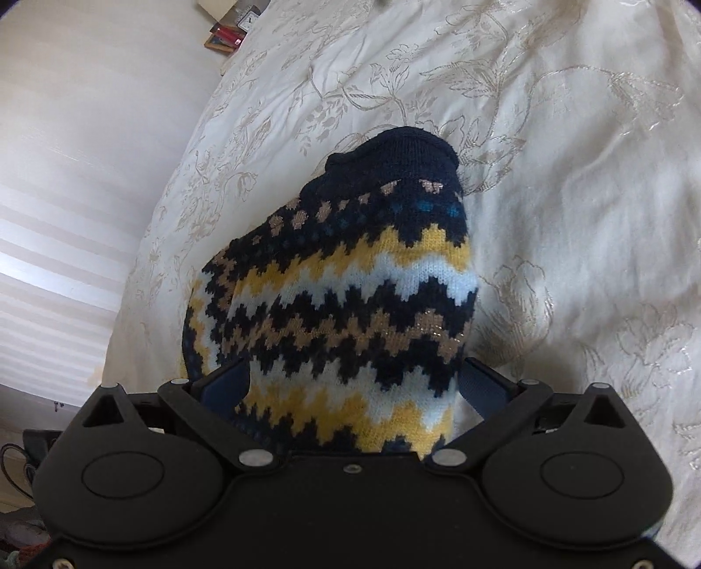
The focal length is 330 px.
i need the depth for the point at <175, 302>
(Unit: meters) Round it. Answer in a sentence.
In this image, the depth of the point at <175, 302> is roughly 0.35m.
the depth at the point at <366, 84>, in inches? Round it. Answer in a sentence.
Looking through the camera, the point at <366, 84> is about 9in away.
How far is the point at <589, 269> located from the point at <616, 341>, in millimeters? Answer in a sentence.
The direct distance between the point at <589, 269> and the point at <616, 341> works out to 28mm.
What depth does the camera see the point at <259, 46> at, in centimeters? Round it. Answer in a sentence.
Looking through the camera, the point at <259, 46> is about 52cm away.
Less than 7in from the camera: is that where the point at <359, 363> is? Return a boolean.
True
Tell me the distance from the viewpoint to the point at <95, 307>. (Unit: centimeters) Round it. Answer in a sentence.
Along the camera's viewing axis, the point at <95, 307> is 105cm out.
